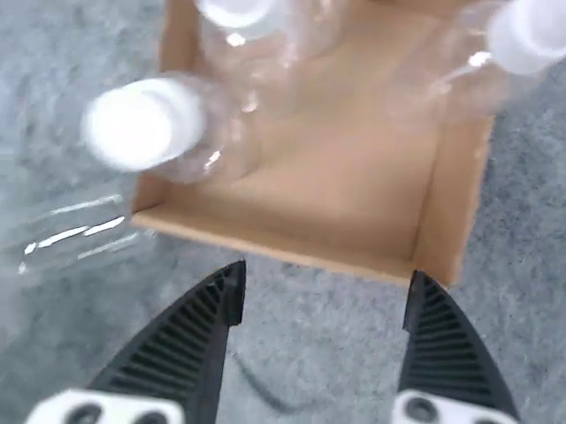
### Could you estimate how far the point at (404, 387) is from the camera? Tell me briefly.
The estimated depth of the point at (404, 387) from the camera is 86mm.

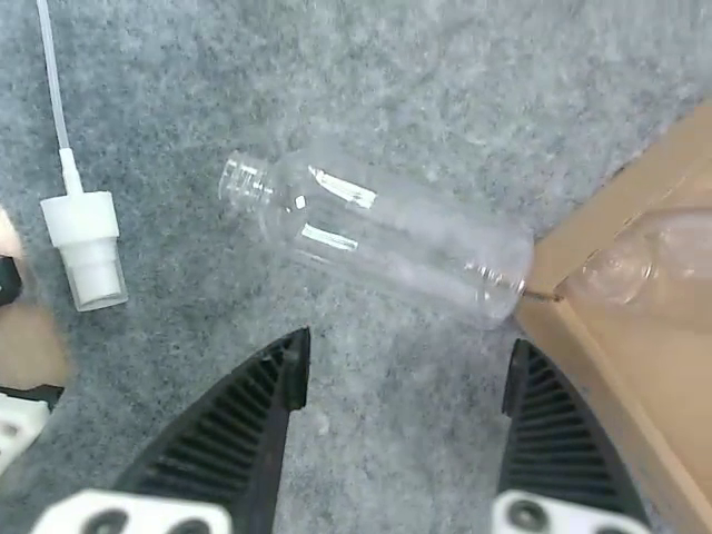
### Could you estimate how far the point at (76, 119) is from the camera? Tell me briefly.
The estimated depth of the point at (76, 119) from the camera is 191mm.

